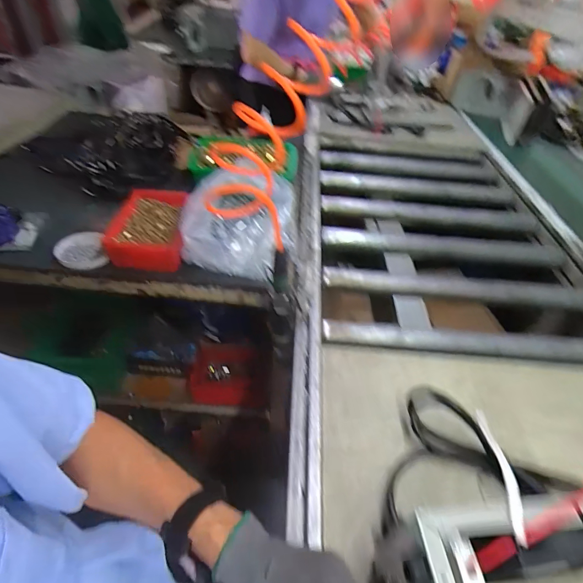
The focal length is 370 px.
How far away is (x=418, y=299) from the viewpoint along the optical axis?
798mm

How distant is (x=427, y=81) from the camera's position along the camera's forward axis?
5.812ft

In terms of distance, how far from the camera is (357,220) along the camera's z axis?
1033 millimetres

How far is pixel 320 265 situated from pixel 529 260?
1.716 ft

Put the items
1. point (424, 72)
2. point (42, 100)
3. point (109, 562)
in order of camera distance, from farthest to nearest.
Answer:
1. point (424, 72)
2. point (42, 100)
3. point (109, 562)

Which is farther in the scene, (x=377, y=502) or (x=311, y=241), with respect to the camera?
(x=311, y=241)

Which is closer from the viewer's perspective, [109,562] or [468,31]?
[109,562]

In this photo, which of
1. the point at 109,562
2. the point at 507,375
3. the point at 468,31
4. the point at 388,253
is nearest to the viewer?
the point at 109,562

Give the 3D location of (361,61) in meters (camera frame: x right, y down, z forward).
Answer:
(0.267, -0.875, 1.402)

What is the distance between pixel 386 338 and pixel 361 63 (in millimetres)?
1228

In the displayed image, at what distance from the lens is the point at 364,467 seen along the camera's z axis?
0.47m

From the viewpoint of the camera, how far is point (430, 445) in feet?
1.61

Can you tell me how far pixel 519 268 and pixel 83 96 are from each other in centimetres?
217.8

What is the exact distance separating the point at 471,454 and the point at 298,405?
0.23 m

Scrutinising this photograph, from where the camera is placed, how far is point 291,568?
0.31m

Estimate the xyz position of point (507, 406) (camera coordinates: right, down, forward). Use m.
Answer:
(0.314, 0.167, 0.536)

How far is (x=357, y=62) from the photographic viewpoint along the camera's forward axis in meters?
1.40

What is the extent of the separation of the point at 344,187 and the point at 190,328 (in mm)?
606

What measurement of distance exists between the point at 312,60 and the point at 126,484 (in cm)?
155.1

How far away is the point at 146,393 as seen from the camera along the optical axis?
0.97 metres

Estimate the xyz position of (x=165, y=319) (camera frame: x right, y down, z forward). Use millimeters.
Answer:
(-345, 76, 1010)

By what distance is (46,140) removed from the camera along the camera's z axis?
95.0 centimetres

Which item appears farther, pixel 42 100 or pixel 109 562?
pixel 42 100
